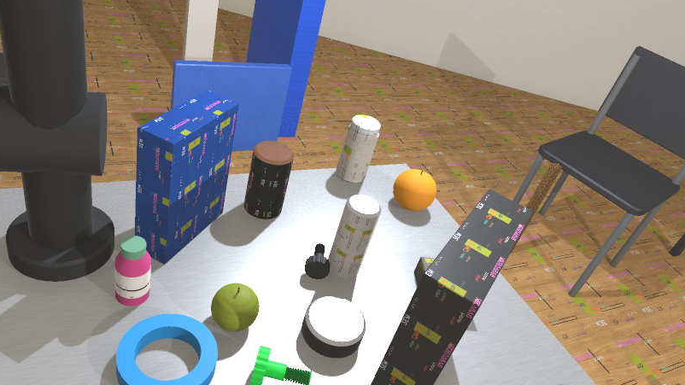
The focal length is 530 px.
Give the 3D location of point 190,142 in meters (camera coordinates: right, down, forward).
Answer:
(-0.196, -0.065, 0.679)

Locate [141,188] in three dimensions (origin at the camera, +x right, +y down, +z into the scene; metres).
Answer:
(-0.270, -0.006, 0.702)

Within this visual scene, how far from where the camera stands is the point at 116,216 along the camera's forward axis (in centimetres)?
81.4

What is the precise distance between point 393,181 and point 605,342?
1347mm

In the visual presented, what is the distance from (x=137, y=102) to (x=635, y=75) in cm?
216.0

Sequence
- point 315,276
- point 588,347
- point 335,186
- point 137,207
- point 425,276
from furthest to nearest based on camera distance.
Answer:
point 588,347 > point 335,186 > point 315,276 > point 137,207 > point 425,276

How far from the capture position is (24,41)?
1.681 feet

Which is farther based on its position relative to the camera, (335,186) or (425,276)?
(335,186)

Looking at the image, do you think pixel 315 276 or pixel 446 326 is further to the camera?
pixel 315 276

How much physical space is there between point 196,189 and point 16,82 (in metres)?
0.27

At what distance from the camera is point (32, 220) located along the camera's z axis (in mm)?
666

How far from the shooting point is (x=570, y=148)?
2.13 m

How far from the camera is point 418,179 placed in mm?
979

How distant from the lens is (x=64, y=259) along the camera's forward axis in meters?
0.68

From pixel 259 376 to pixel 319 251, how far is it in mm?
251

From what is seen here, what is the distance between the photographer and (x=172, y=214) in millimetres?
716

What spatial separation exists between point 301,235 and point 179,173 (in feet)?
0.87

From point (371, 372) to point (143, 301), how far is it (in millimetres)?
318

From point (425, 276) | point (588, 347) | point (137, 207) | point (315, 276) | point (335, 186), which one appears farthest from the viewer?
point (588, 347)

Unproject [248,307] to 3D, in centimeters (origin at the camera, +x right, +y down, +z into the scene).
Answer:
(-12.0, 14.8, 67.5)

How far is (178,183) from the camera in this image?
697 mm

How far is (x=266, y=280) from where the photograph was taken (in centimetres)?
78.7

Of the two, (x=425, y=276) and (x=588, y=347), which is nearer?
(x=425, y=276)
